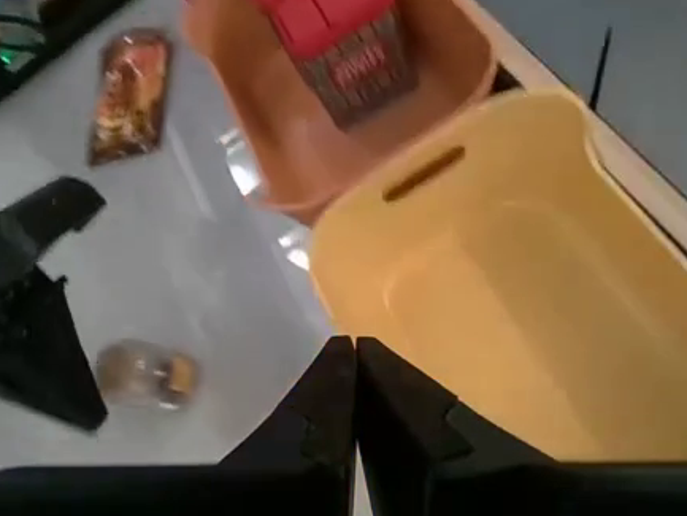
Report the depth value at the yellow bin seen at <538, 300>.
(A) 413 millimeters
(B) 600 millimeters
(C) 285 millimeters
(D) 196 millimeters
(C) 285 millimeters
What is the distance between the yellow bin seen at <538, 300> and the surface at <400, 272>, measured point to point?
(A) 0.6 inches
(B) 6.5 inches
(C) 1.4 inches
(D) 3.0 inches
(D) 3.0 inches
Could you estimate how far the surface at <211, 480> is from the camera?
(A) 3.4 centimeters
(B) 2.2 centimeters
(A) 3.4 centimeters
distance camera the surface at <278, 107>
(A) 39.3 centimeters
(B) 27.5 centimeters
(A) 39.3 centimeters
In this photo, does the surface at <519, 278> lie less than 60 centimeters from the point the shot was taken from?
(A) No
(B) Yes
(B) Yes
